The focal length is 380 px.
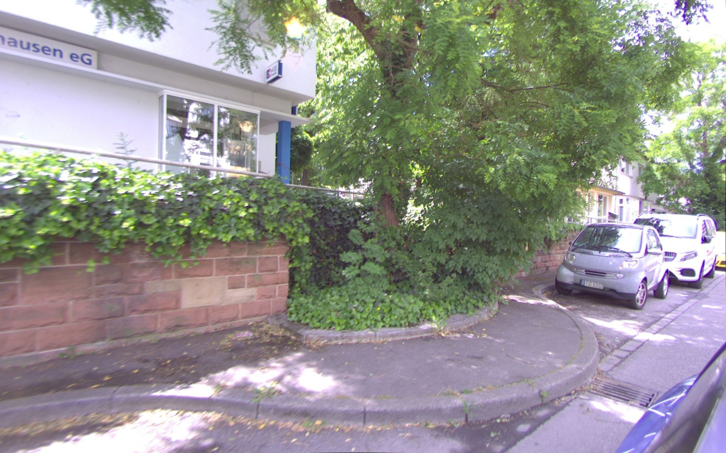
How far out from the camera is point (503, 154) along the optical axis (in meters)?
4.10

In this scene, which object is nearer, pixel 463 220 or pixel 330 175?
pixel 330 175

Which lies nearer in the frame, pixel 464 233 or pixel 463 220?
pixel 464 233

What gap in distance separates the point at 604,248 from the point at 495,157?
4.78m

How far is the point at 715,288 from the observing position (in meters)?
9.14

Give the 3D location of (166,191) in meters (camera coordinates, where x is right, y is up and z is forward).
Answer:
(-1.88, 0.29, 3.68)

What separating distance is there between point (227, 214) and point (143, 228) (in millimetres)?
817

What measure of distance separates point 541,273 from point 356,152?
695 centimetres

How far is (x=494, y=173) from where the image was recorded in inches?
158

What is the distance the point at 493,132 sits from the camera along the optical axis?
4.20 meters

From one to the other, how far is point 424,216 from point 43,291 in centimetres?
452

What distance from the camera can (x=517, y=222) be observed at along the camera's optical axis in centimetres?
516

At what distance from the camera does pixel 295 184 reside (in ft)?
20.2

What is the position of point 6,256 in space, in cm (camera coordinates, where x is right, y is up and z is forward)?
(-275, -26, 294)

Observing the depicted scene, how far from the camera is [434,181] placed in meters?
5.55

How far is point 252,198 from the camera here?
14.2 ft

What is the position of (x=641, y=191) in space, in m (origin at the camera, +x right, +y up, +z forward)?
(22.51, 2.34, 29.82)

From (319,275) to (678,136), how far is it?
96.3 ft

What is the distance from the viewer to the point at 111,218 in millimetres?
3370

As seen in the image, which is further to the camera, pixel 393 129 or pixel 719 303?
pixel 719 303

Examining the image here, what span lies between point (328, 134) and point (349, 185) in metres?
0.72

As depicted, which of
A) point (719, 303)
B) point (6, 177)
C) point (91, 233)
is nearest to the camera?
point (6, 177)

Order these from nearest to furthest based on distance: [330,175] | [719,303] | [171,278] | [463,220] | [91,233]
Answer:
[91,233]
[171,278]
[330,175]
[463,220]
[719,303]
